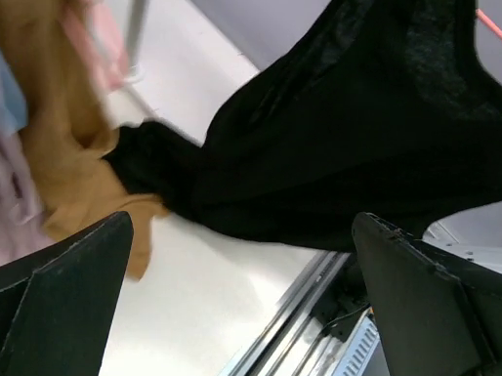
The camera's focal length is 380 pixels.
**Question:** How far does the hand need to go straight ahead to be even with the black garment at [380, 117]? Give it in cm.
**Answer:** That'd be 17.4 centimeters.

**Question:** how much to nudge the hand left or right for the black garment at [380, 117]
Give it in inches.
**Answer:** Roughly 4.5 inches right for the black garment at [380, 117].

